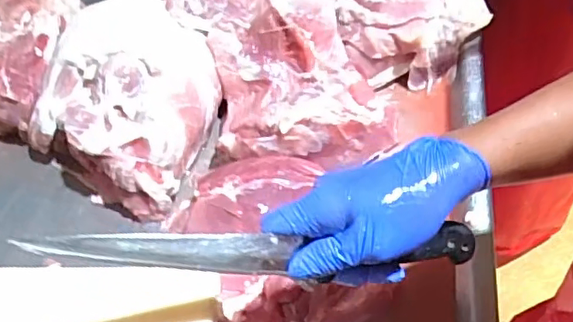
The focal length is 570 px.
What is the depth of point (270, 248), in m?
0.371
